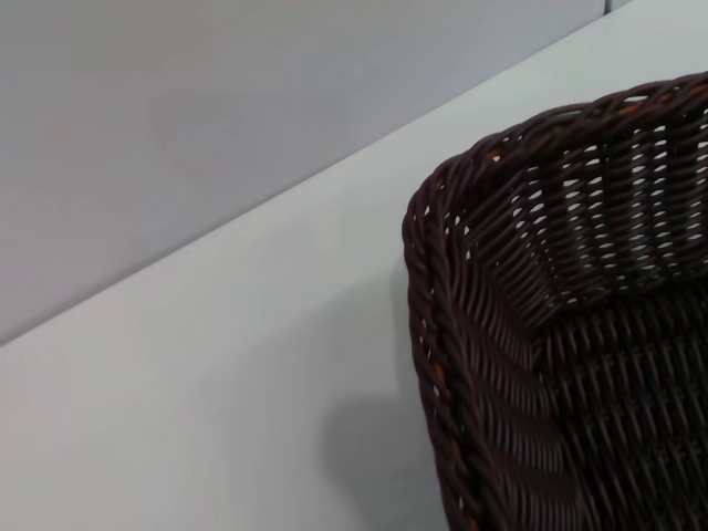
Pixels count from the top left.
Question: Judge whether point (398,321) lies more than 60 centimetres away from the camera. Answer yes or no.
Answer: no

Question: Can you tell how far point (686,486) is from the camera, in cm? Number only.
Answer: 32.4

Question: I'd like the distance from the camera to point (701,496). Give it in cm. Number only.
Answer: 32.1

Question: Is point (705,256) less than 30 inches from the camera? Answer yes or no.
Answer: yes

